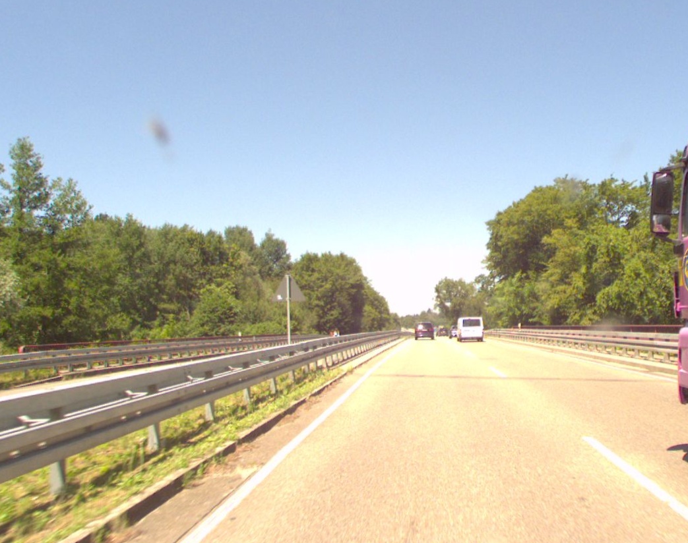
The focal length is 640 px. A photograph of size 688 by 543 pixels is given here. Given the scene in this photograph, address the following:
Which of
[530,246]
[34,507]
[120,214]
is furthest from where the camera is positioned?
[120,214]

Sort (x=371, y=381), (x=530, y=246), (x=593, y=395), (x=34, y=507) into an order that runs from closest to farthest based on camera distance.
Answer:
(x=34, y=507)
(x=593, y=395)
(x=371, y=381)
(x=530, y=246)

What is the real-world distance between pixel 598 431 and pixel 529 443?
121 centimetres

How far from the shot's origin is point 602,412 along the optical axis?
9062mm

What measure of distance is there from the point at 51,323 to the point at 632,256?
42.2 metres

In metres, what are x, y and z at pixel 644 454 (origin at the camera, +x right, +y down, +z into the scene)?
(3.16, 1.90, 6.30)

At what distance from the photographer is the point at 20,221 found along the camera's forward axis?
5367 centimetres

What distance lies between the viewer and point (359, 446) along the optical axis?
291 inches

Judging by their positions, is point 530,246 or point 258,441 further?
point 530,246

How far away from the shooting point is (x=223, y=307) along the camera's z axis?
3031 inches

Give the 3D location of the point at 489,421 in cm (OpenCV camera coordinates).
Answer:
(208, 210, 877)

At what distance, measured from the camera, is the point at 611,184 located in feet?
177

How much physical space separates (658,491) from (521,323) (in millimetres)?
48098

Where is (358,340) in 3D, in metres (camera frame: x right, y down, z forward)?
(0.74, 3.00, 27.68)

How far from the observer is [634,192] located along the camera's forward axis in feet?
176

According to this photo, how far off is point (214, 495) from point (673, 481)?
405 centimetres

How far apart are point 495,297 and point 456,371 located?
4544 centimetres

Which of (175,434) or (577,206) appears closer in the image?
(175,434)

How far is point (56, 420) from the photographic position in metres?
6.22

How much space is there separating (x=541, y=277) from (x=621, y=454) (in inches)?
2119

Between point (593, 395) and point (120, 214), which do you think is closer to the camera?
point (593, 395)

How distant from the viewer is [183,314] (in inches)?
3142

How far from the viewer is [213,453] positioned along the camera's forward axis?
6888 millimetres
